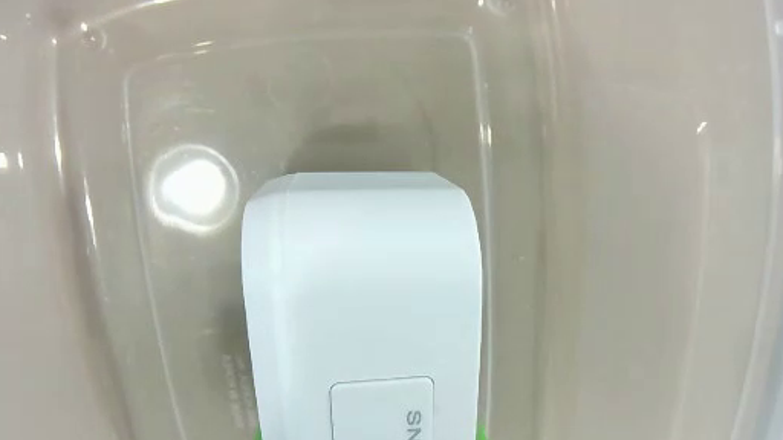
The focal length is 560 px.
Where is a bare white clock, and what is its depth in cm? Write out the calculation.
Pixel: (363, 391)
Edges: (257, 398), (476, 393)
Apparent size = √((476 − 257)² + (398 − 393)²) = 219 px
Actual size ≈ 4.6 cm
Depth = focal length × actual size / apparent size = 560 × 4.6 / 219 = 11.8 cm
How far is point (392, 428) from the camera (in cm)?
11.5
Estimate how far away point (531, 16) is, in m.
0.163
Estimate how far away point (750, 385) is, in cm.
11.1
